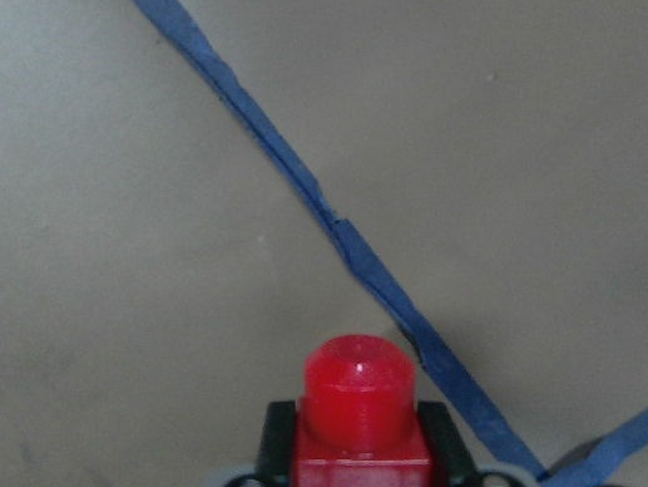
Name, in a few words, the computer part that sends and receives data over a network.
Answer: The network card
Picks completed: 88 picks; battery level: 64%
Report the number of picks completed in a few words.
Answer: 88 picks
Estimate how far the spot at 316,392 lies from the red block at 360,409 in the physical scene. In centimeters, please. Format: JSON
Answer: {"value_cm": 1.2}
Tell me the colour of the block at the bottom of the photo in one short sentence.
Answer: The block is red.
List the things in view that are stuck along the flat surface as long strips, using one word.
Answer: Tape
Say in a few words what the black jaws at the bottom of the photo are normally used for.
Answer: Gripping and holding objects
